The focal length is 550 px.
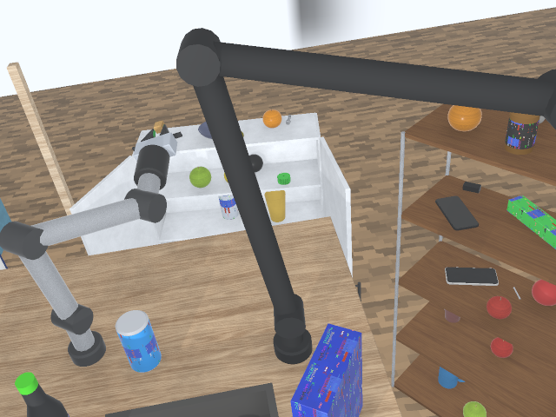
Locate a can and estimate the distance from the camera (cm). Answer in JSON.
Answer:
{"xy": [138, 340], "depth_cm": 105.4}

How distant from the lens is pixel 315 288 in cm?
125.8

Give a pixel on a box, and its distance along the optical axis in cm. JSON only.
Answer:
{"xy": [332, 377], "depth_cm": 82.6}

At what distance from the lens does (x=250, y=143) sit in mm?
1809

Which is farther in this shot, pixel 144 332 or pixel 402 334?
pixel 402 334

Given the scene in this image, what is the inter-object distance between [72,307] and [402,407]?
1.414 m

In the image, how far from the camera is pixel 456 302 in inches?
66.70

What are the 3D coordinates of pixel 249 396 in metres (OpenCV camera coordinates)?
(-0.050, 0.332, 0.970)

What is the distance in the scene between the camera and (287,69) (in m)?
0.719

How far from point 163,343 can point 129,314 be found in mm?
130

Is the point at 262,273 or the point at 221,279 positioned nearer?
the point at 262,273

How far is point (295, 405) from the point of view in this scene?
0.801m

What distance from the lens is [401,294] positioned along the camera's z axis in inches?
98.03

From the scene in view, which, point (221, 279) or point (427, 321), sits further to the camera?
point (427, 321)

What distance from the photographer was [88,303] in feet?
4.226

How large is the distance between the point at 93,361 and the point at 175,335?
7.02 inches

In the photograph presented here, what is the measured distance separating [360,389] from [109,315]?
0.606 m

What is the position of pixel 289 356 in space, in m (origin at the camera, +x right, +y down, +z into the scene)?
(0.023, 0.290, 1.079)

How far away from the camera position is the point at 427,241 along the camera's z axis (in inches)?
108.49
